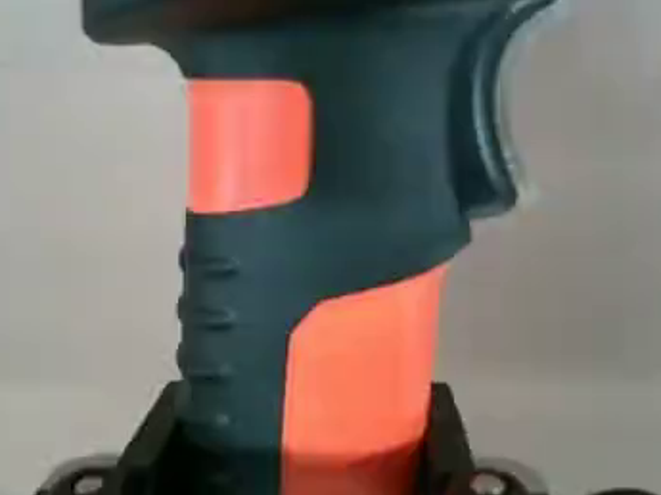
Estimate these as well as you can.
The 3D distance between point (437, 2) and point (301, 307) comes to 5 centimeters.
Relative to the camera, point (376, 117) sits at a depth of 11 centimeters.
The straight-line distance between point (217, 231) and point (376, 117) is 3 centimeters.
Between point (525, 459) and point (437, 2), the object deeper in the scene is point (525, 459).
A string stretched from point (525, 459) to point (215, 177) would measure 33 centimeters.
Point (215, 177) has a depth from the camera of 12 centimeters.
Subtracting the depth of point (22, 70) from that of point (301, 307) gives -24 centimeters.
